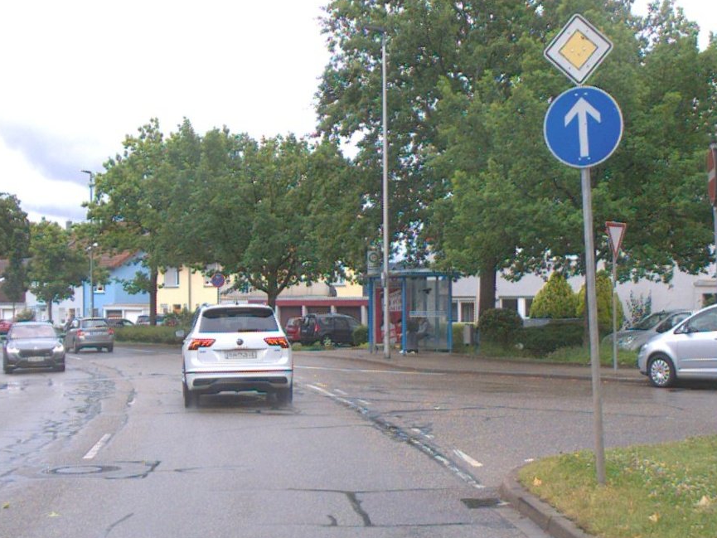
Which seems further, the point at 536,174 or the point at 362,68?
the point at 362,68

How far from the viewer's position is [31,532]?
30.4 feet

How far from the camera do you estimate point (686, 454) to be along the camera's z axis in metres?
12.4

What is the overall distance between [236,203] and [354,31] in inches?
631

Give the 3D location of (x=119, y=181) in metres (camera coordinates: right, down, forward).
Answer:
(-11.74, -4.08, 65.49)

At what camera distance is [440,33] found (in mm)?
38365

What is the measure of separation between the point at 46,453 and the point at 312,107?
98.4 ft

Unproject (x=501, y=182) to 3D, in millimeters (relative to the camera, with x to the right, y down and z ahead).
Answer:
(3154, -1825, 30011)

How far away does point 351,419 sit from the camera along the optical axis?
1868cm

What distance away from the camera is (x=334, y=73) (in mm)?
44333

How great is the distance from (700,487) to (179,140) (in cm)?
6053

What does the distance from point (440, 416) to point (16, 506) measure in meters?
9.40

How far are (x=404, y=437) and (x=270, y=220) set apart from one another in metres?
39.1

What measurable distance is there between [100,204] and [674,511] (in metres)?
64.2

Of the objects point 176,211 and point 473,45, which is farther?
point 176,211

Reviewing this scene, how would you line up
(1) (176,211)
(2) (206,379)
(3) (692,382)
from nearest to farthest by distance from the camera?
1. (2) (206,379)
2. (3) (692,382)
3. (1) (176,211)

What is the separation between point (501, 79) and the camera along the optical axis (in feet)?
127

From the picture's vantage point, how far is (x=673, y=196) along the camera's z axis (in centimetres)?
3174

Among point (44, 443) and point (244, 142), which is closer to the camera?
point (44, 443)

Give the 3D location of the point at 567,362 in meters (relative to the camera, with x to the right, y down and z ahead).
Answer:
(5.01, 2.15, 32.40)

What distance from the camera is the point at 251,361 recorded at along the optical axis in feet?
69.5

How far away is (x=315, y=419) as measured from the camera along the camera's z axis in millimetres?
18767

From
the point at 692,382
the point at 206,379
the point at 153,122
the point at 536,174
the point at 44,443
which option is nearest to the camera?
the point at 44,443
